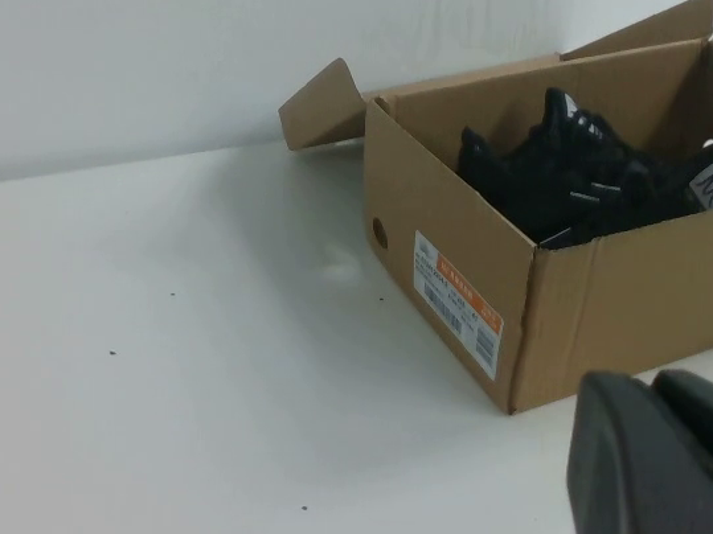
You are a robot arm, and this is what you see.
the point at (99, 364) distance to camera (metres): 0.531
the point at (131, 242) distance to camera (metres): 0.648
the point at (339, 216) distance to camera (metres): 0.679
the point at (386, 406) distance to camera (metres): 0.498
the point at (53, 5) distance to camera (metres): 0.655
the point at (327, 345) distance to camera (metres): 0.544
